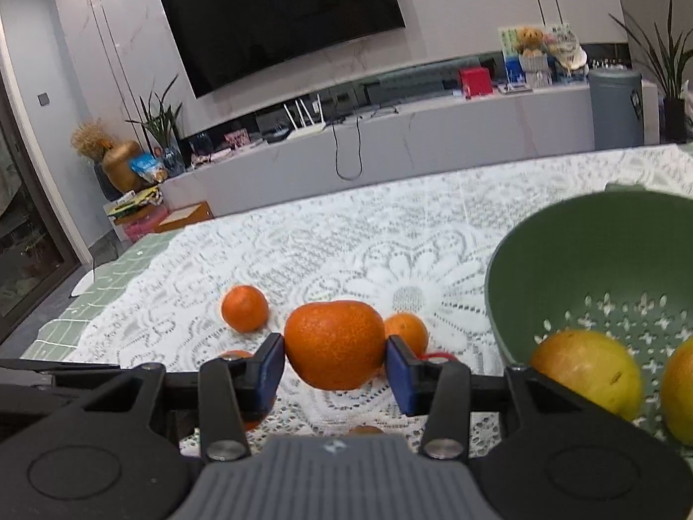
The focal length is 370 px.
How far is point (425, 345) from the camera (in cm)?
23.1
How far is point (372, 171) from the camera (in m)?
1.736
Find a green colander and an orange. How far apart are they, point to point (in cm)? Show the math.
Green colander: pixel (640, 266), depth ≈ 19.9 cm
Orange: pixel (334, 342), depth ≈ 13.3 cm
Gap across the image ≈ 21.9 cm
Depth gap = 19.9 - 13.3 = 6.6 cm
Total distance = √(gap across the image² + depth gap²) = √(21.9² + 6.6²) = 22.9 cm
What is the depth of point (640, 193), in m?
0.186
